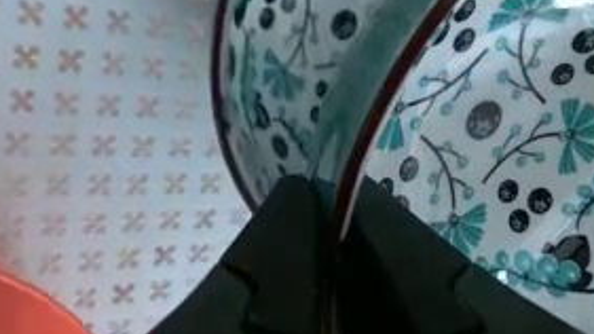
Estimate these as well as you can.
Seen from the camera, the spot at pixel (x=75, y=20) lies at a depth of 171 millimetres.
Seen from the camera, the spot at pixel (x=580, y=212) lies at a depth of 166 millimetres.
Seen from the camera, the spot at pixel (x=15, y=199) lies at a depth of 179 millimetres.
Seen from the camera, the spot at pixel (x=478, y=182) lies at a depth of 161 millimetres.
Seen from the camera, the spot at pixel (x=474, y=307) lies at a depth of 67 millimetres.
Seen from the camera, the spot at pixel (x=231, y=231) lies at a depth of 220 millimetres.
